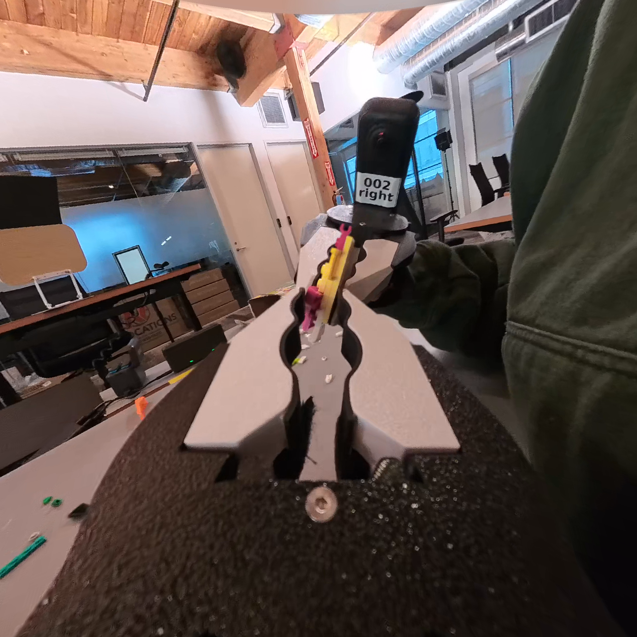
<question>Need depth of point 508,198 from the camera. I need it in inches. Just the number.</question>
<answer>83.6</answer>
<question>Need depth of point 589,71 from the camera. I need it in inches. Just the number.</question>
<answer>5.3</answer>
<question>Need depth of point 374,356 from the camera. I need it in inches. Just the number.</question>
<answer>3.5</answer>
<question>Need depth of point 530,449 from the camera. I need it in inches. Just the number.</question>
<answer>5.2</answer>
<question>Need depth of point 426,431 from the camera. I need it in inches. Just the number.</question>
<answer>2.6</answer>
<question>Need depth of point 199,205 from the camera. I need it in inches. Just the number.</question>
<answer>153.1</answer>
